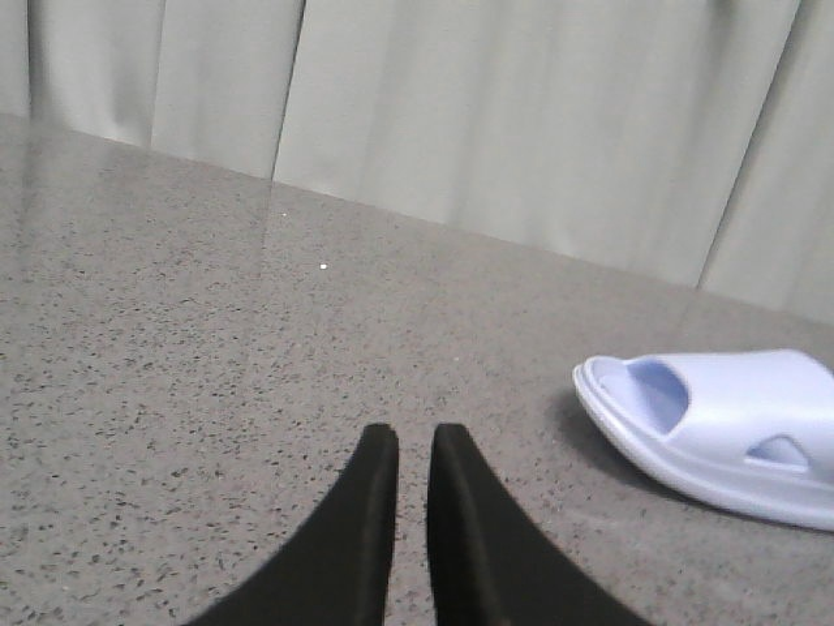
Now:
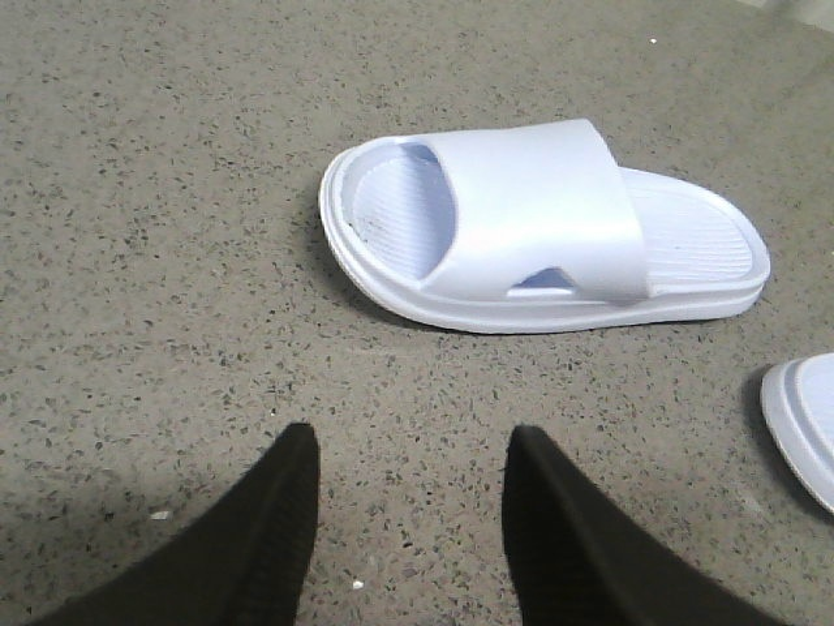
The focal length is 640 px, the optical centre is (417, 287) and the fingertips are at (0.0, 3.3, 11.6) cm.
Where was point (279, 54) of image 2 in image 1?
[522, 327]
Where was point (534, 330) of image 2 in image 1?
[775, 515]
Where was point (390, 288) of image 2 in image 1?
[639, 438]
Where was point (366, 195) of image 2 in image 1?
[608, 384]
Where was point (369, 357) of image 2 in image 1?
[623, 505]
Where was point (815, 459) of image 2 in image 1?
out of view
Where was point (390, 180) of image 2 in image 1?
[621, 386]
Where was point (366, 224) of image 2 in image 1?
[613, 395]
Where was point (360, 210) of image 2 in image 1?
[605, 388]
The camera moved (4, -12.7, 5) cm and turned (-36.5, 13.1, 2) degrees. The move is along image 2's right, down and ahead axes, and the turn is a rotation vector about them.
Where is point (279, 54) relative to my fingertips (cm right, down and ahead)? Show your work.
Same point in image 1: (522, 327)
Lens distortion: small
Without the rotation = (522, 327) rotated by (36.5, -13.1, -2) degrees = (368, -129)
Disparity in y = -129 - 54 = -183 px
Pixels from centre = -129 - 287 = -416 px
Depth = (focal length * move down - pixels from centre * move ahead) / disparity = (640 * (-12.7) - (-416) * 5) / (-183) = (-8128 - (-2080)) / (-183) = -6048 / (-183) = 33.0 cm
Right of the camera: about -7.1 cm
Down from the camera: about -11.9 cm
From the fingertips = (right, down, depth) - fingertips = (-7.1, -11.9, 33.0) - (0.0, 3.3, 11.6) = (-7.1, -15.2, 21.4) cm
Between the fingers? no
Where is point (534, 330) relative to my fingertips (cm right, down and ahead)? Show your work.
Same point in image 1: (775, 515)
Lens distortion: small
Without the rotation = (775, 515) rotated by (36.5, -13.1, -2) degrees = (596, 80)
Disparity in y = 80 - 330 = -250 px
Pixels from centre = 80 - 287 = -207 px
Depth = (focal length * move down - pixels from centre * move ahead) / disparity = (640 * (-12.7) - (-207) * 5) / (-250) = (-8128 - (-1035)) / (-250) = -7093 / (-250) = 28.4 cm
Right of the camera = (x - centre x) * depth / focal length = (534 - 417) * 28.4 / 640 = 5.2 cm
Down from the camera = (y - centre y) * depth / focal length = (330 - 287) * 28.4 / 640 = 1.9 cm
From the fingertips = (right, down, depth) - fingertips = (5.2, 1.9, 28.4) - (0.0, 3.3, 11.6) = (5.2, -1.4, 16.8) cm
Between the fingers? no
